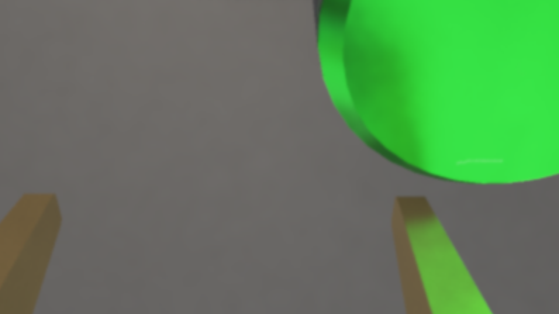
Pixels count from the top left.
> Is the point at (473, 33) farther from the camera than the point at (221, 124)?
no
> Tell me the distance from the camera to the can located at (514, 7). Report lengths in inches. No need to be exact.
4 in
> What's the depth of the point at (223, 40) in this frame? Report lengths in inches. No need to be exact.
9 in
